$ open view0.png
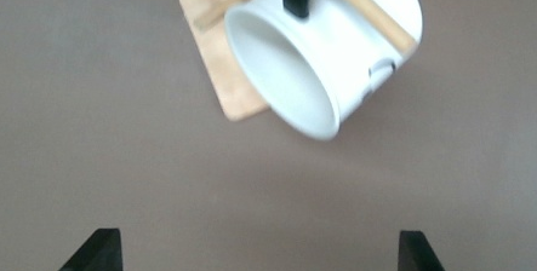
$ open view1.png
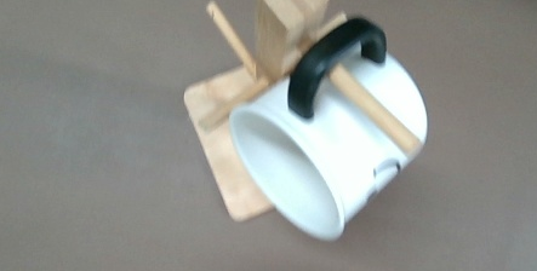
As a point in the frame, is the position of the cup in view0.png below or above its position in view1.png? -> above
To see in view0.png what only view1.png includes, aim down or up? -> up
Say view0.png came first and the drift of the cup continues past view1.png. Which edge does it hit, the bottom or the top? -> the bottom
